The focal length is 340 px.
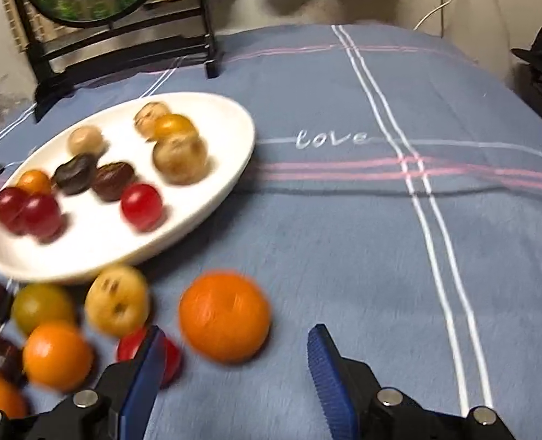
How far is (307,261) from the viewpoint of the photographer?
19.8cm

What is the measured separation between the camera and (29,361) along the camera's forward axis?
0.128 m

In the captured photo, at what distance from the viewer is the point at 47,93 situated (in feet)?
1.696

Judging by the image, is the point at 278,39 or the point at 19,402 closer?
the point at 19,402

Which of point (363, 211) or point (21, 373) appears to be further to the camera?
point (363, 211)

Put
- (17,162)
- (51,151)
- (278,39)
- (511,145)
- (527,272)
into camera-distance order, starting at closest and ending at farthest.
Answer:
(527,272) < (511,145) < (51,151) < (17,162) < (278,39)

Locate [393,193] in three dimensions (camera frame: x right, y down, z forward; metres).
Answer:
(0.088, -0.020, 0.229)

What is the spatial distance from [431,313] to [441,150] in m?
0.155

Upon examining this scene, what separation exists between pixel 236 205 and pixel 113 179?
10.3cm

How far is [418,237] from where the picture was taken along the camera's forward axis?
0.201m

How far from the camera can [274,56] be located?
1.590 ft

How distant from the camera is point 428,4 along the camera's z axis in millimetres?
893

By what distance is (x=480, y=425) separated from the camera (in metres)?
0.060

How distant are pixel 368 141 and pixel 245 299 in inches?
7.49

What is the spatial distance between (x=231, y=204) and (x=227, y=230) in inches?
1.03

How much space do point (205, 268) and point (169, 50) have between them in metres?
0.467

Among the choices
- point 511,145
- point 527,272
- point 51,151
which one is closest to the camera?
point 527,272

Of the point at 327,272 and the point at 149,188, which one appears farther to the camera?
the point at 149,188

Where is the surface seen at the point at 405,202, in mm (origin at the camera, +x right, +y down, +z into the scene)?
(94, -13, 222)

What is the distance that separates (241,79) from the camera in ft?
1.448

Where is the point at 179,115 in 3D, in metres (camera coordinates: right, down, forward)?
(-0.079, -0.094, 0.281)

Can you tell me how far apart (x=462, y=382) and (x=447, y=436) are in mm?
88

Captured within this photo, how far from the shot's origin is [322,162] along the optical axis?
0.265m
